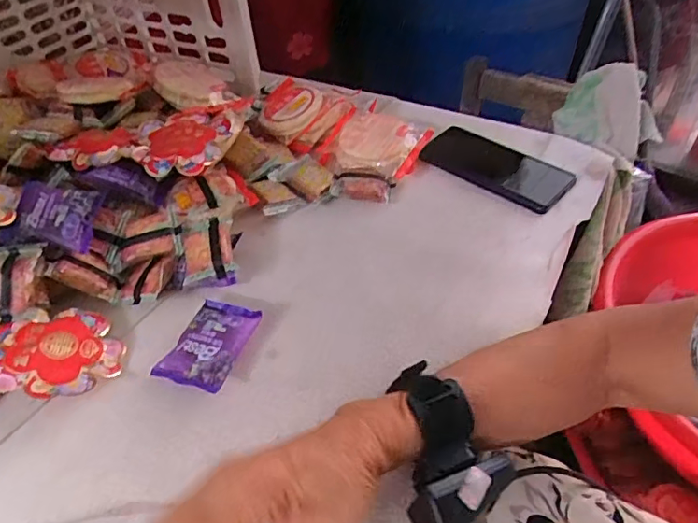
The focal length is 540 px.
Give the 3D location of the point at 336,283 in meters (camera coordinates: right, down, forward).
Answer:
(-0.011, 0.020, 0.493)

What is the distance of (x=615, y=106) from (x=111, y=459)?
0.661m

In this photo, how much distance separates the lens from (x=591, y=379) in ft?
1.203

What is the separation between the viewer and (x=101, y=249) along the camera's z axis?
49.4cm

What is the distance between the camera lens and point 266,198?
1.799ft

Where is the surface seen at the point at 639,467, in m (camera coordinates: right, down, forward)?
(0.376, 0.267, 0.694)

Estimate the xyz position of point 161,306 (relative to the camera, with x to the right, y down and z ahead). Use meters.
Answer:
(-0.167, 0.040, 0.476)

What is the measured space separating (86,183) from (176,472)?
0.288 meters

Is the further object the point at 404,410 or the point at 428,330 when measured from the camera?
the point at 428,330

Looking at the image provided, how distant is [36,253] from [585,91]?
63.6cm

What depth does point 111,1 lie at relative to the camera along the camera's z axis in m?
0.680

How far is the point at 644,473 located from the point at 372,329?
0.477m

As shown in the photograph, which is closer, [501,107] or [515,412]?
[515,412]

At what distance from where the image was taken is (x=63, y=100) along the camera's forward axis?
558mm

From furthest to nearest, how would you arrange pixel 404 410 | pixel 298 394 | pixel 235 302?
1. pixel 235 302
2. pixel 298 394
3. pixel 404 410

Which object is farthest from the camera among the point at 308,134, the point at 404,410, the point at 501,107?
the point at 501,107

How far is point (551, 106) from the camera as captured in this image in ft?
2.493

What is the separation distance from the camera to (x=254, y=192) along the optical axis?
545mm

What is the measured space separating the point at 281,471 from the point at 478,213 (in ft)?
1.173

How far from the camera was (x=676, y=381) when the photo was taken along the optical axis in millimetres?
342

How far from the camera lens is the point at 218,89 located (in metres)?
0.606

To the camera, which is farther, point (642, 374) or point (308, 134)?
point (308, 134)

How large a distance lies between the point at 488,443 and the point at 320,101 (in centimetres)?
41.3
